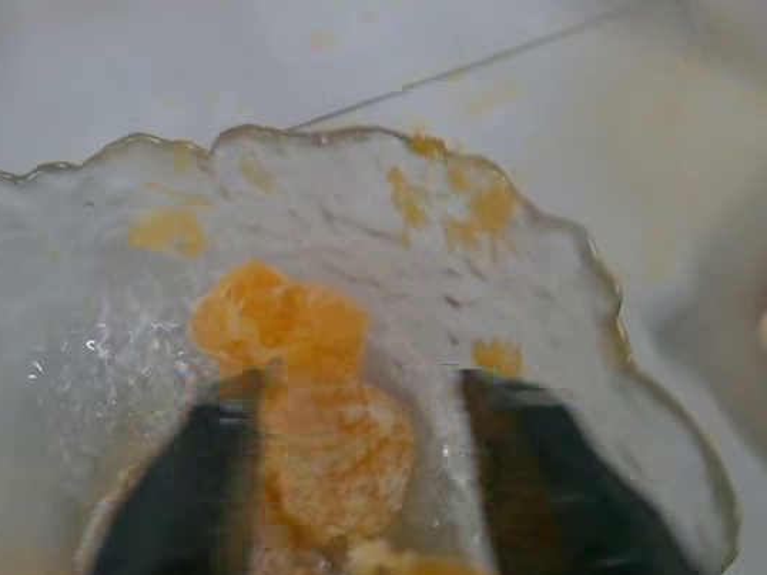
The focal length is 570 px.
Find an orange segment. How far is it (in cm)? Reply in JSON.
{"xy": [341, 450], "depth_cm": 14.1}
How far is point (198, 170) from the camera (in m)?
0.18
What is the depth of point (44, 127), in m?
0.20
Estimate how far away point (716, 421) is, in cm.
15.1
